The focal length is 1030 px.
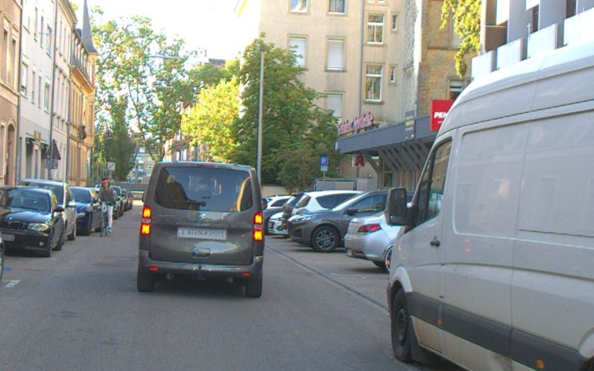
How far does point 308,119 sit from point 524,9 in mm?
21103

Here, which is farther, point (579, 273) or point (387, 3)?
point (387, 3)

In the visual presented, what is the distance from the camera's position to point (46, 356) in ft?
29.5

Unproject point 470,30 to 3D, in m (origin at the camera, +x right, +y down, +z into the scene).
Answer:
(9.97, -8.56, 61.08)

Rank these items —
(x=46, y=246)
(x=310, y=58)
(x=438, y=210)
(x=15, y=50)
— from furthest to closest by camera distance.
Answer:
(x=310, y=58) > (x=15, y=50) > (x=46, y=246) > (x=438, y=210)

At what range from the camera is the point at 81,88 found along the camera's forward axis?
234ft

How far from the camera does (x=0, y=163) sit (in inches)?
1482

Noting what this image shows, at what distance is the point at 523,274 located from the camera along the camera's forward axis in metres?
7.12

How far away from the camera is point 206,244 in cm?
1436

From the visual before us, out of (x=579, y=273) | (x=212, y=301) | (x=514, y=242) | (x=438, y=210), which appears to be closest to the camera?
(x=579, y=273)

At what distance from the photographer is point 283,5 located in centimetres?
6768

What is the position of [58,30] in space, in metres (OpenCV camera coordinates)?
(-13.08, -8.11, 55.53)

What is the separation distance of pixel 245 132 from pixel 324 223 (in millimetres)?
33777

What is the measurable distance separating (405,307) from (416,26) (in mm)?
56975

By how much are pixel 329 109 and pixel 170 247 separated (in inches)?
1900

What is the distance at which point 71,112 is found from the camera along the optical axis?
6589 centimetres

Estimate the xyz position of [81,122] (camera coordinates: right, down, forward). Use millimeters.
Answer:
(-15410, -4302, 72643)

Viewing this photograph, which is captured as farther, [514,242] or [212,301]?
[212,301]

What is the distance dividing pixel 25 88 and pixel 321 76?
90.8ft

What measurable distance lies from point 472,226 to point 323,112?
5558cm

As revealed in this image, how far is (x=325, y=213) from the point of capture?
93.7 ft

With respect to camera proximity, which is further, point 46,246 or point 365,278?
point 46,246

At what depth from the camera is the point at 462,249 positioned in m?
8.36
